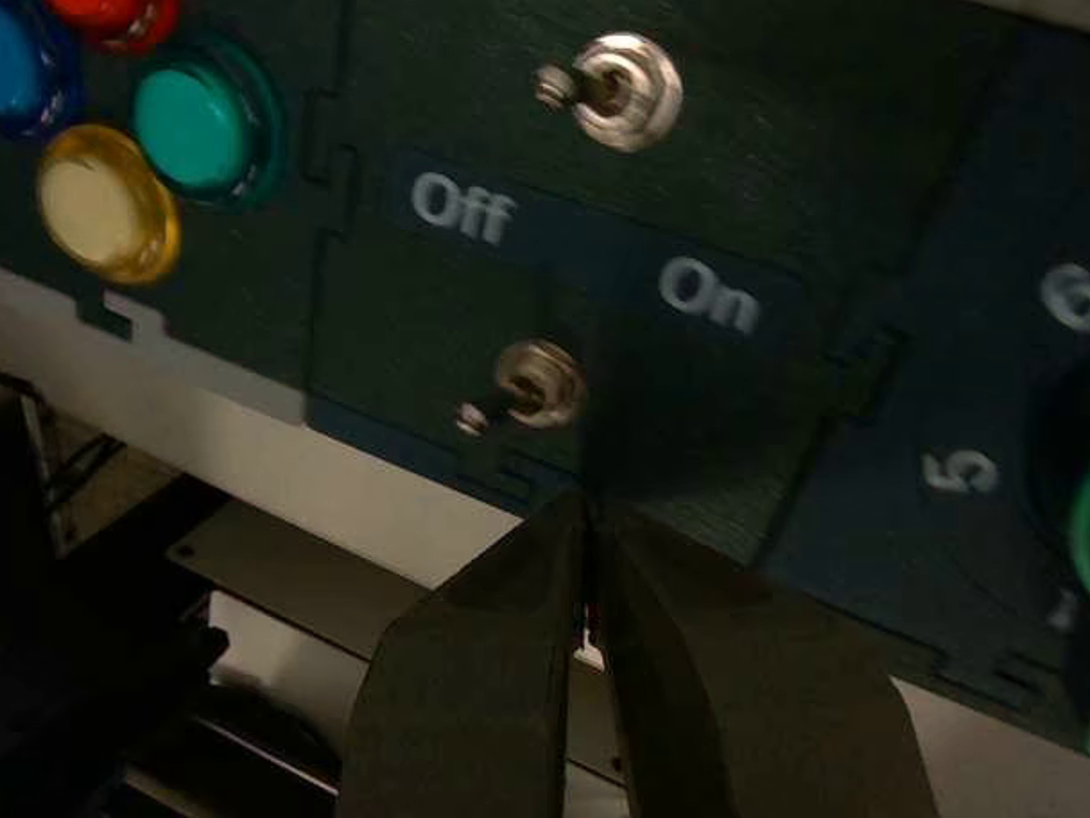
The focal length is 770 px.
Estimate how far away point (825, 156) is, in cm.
11.5
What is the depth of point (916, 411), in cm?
12.5
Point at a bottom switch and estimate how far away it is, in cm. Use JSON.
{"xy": [533, 390], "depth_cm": 14.5}
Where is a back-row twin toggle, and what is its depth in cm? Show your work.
Position in the image: (617, 88)
Edges: (578, 56), (672, 128)
Span in pixels = sqrt((672 - 578)^2 + (128 - 56)^2) = 118 px
Real span ≈ 1.9 cm
Distance from the camera = focal length * real span / span in pixels = 770 * 1.9 / 118 = 12.4 cm
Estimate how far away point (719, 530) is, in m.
0.15
